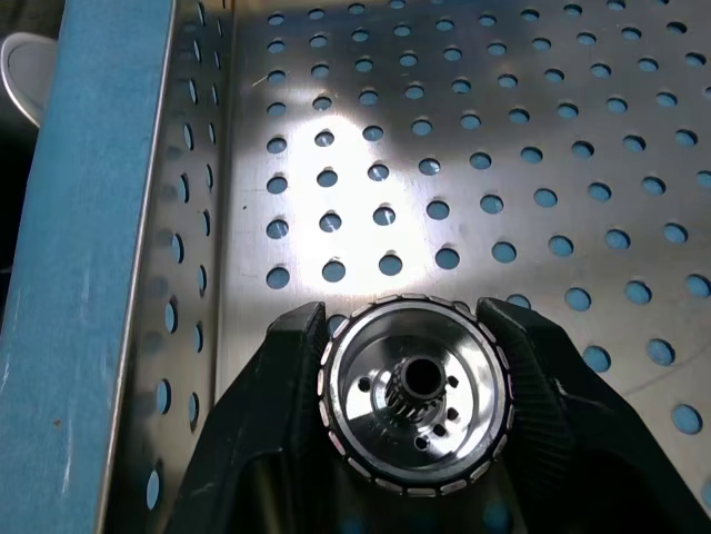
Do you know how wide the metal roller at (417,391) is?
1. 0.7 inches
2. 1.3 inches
2
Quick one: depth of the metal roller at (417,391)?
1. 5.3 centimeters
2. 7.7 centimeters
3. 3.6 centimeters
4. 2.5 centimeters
2
